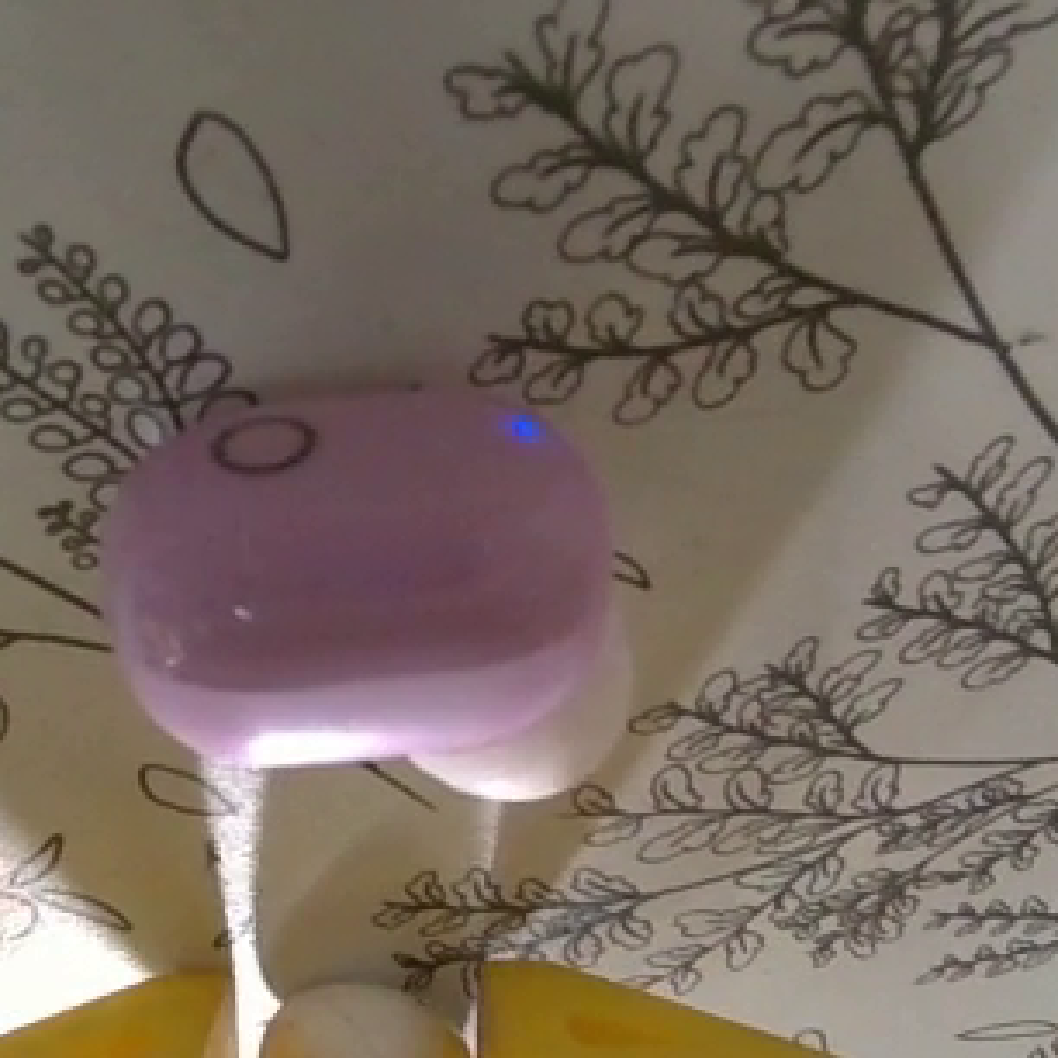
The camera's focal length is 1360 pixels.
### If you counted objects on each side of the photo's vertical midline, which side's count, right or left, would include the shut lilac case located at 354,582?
Left.

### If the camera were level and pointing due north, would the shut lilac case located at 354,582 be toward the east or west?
West.

